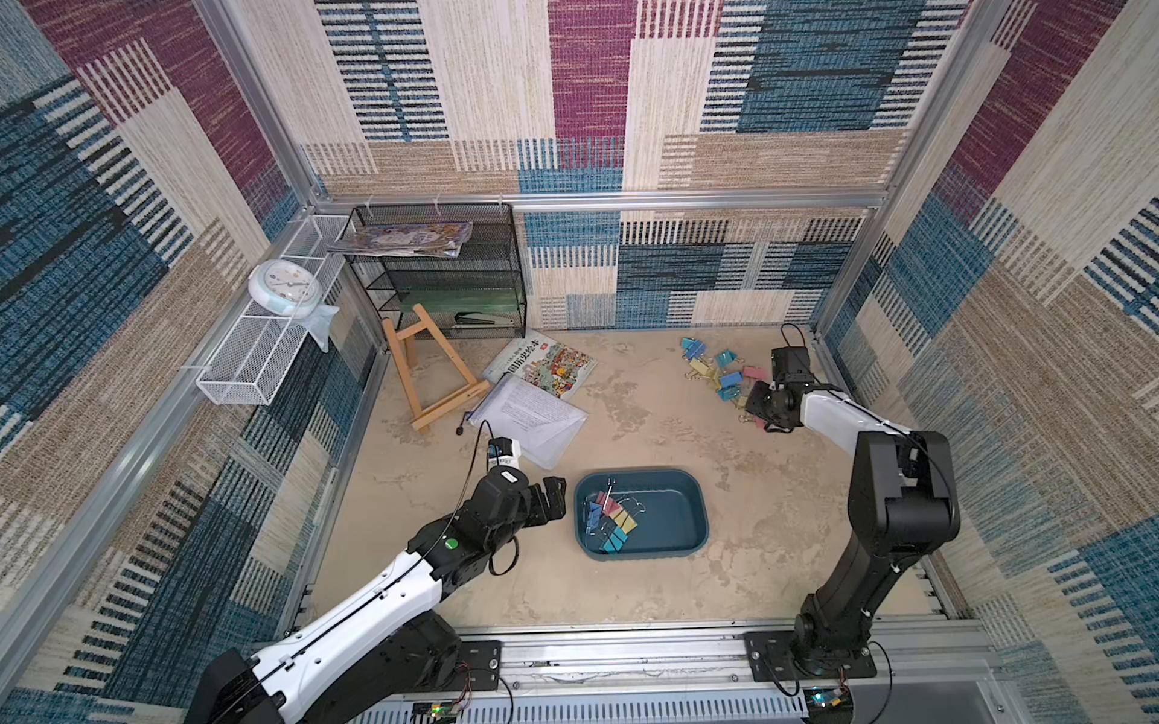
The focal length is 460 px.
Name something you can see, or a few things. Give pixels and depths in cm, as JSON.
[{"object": "teal plastic storage box", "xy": [678, 528], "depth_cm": 89.3}, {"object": "yellow binder clip pile", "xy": [699, 367], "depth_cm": 114.0}, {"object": "wooden easel stand", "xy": [475, 388], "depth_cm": 105.0}, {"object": "magazine on shelf top", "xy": [435, 239], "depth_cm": 88.7}, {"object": "black wire shelf rack", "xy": [482, 285], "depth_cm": 113.9}, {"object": "colourful picture book", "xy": [559, 368], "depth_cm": 113.9}]
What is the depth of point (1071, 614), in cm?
63.6
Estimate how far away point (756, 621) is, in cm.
80.7
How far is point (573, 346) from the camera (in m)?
1.190
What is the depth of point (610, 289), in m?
1.170
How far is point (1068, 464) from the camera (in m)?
0.630
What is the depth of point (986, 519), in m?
0.764
